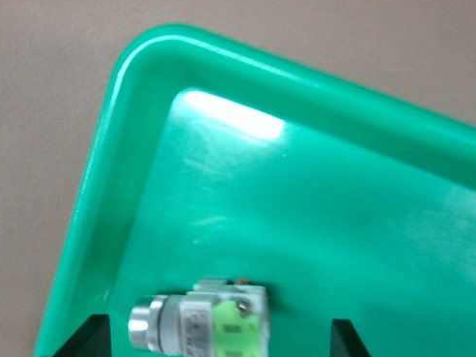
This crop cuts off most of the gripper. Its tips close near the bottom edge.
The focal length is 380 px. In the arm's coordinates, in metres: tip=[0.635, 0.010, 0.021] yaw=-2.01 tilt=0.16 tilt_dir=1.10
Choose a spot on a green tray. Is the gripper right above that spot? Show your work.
Green tray: at (395, 242)
Spot straight below the gripper: (220, 340)
Error right in the picture ≈ 0.077 m
Error up in the picture ≈ 0.040 m
Picture right, in the arm's axes = (cos(yaw), sin(yaw)) = (cos(-2.01), sin(-2.01)) = (-0.425, -0.905)
Picture up, in the arm's axes = (-sin(yaw), cos(yaw)) = (0.905, -0.425)
Move = error right × picture right + error up × picture up = 0.077 × (-0.425, -0.905) + 0.040 × (0.905, -0.425) = (0.003, -0.087) m
Goal = tip + move = (0.635, 0.010) + (0.003, -0.087) = (0.638, -0.077) m
Length of the move = √(0.003² + (-0.087)²) = 0.087 m
Lined up (within 0.02 m)? 0.087 ≥ 0.02, so no
